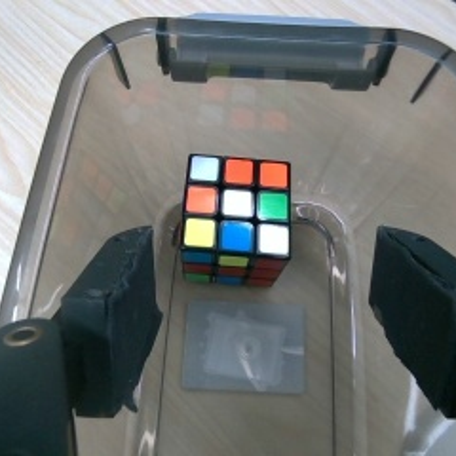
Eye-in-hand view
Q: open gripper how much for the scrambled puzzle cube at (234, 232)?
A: To grasp the scrambled puzzle cube at (234, 232), the gripper must open about 2.1 in.
